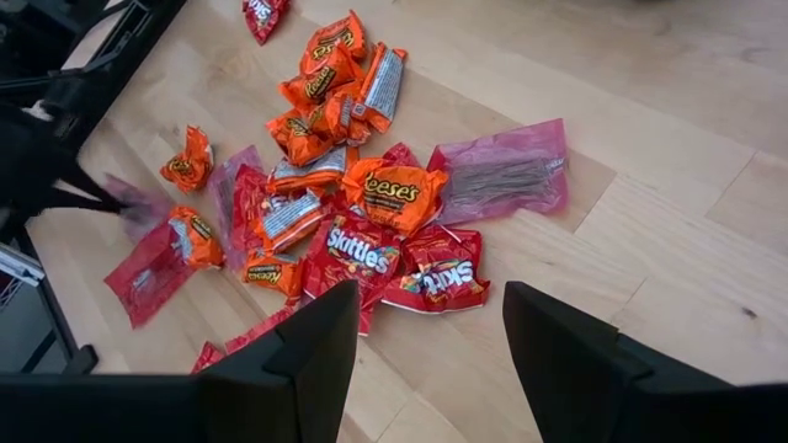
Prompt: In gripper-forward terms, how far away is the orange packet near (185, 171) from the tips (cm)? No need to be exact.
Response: I'd say 29 centimetres.

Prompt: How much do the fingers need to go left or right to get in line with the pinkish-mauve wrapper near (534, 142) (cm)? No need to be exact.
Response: Roughly 8 centimetres right.

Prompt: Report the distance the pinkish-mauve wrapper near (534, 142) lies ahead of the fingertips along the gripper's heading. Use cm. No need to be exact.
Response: Approximately 17 centimetres.

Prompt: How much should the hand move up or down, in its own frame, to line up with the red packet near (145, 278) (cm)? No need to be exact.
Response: You'd move 13 centimetres down.

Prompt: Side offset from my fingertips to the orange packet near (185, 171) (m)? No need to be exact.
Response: Maybe 0.22 metres left.

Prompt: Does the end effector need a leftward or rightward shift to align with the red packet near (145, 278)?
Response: Looks like left.

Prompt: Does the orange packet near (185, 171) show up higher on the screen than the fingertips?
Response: Yes.

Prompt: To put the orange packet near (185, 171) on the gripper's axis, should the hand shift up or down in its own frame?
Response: It's down.

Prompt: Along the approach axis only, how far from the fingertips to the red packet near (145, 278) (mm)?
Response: I'd say 250 millimetres.

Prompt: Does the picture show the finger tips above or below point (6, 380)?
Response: The finger tips appear above point (6, 380) in the picture.

